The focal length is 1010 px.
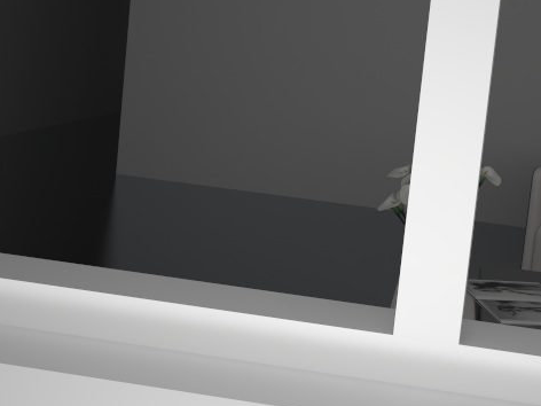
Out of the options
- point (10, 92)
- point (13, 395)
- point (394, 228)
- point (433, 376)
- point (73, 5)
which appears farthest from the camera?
point (73, 5)

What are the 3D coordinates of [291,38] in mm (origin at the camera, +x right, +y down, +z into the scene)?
(145, -1136, 6941)

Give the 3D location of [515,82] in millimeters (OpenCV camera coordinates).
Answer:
(1644, -810, 6635)

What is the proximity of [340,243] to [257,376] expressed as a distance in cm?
462

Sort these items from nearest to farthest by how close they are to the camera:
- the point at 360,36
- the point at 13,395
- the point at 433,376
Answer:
the point at 433,376
the point at 13,395
the point at 360,36

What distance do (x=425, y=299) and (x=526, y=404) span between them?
0.57 feet

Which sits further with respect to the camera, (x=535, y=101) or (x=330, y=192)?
(x=330, y=192)

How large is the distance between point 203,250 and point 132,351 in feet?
13.6

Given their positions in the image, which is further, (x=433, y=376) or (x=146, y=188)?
(x=146, y=188)

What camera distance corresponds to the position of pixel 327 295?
4.77 metres

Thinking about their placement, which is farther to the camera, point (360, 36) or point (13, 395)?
point (360, 36)

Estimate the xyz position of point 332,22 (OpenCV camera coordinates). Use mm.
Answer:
(426, -1238, 6856)

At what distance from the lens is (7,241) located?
5267 millimetres

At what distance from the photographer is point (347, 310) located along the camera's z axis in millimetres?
1319

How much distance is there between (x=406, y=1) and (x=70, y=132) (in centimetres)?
376

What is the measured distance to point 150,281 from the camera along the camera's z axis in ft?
4.52

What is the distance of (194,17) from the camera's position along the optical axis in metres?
7.08

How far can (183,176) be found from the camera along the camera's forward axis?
7.29 meters

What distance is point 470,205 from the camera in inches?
46.6

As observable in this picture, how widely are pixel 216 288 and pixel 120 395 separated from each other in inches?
15.8

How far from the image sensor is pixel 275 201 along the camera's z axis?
6.92 metres

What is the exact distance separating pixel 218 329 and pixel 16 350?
0.24 m

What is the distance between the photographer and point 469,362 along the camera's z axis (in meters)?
1.22
